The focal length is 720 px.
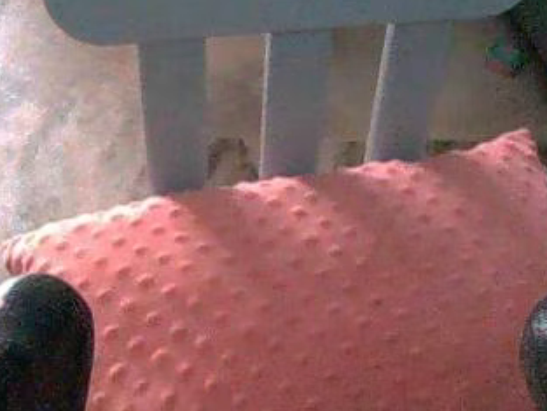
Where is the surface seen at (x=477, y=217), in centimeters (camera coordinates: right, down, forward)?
(14.9, 1.0, 52.6)

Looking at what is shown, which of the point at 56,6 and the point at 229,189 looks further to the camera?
the point at 229,189

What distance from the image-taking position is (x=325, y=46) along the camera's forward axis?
1.715 ft

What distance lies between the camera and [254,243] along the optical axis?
1.631 ft

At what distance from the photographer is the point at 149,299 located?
468 mm

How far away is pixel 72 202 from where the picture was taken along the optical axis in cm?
97.9

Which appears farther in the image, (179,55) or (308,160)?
(308,160)

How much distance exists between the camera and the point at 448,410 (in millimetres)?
448

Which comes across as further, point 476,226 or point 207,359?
point 476,226

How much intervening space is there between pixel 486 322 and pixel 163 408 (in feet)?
0.713

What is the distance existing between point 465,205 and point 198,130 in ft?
0.677

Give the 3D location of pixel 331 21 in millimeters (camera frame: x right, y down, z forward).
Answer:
(39, -124, 504)

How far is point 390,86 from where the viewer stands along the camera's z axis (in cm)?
56.5

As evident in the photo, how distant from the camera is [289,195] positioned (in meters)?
0.535

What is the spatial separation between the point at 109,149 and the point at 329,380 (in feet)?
2.255

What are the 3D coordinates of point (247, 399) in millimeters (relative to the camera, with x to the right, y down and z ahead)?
(-16, 119, 430)

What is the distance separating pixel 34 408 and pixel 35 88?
1100 millimetres

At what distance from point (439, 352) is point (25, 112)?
81.2cm

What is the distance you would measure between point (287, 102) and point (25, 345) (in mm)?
480

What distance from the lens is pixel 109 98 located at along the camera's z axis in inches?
43.48

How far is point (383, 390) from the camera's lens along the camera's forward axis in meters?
0.443
